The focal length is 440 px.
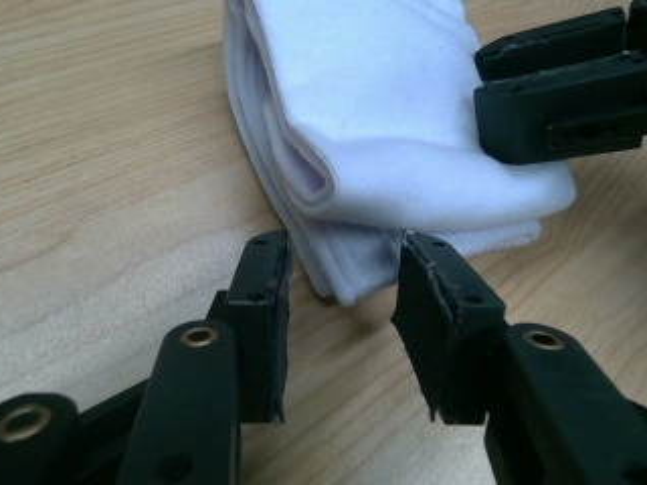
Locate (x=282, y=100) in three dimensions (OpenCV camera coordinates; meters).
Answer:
(-0.009, -0.030, 0.092)

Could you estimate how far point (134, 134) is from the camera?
4.90 inches

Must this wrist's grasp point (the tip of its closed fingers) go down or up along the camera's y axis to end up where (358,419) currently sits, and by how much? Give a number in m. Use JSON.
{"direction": "down", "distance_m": 0.034}

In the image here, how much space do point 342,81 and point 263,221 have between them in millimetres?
44

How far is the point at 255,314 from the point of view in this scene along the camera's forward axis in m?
0.069

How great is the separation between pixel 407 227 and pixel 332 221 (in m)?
0.016

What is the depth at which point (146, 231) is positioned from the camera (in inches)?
4.36

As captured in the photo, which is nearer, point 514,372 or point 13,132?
point 514,372

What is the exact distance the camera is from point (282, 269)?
0.084 m

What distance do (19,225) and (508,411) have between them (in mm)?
111

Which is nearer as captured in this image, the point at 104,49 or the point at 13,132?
the point at 13,132

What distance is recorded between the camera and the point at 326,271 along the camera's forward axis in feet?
0.314

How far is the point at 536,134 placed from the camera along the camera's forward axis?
0.380 feet

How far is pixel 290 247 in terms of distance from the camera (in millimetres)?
98

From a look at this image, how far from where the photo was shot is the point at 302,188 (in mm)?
91

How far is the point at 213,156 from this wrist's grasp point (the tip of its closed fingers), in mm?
52

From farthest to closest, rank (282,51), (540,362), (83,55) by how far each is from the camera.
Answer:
(83,55), (282,51), (540,362)

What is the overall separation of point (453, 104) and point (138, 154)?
86 mm

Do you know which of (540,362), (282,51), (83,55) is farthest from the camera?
(83,55)

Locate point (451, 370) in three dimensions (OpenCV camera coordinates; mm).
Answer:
(21, 21, 72)

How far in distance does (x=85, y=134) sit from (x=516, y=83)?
4.48 inches

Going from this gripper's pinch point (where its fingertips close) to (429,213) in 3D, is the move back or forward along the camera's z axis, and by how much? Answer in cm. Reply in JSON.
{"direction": "back", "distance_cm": 1.8}

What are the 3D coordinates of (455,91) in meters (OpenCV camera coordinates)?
(0.034, -0.039, 0.115)

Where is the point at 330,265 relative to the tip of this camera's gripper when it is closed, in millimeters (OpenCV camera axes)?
(-2, -3, -18)

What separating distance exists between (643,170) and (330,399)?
174 millimetres

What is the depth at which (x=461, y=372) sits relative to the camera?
72 millimetres

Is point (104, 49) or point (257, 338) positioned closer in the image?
point (257, 338)
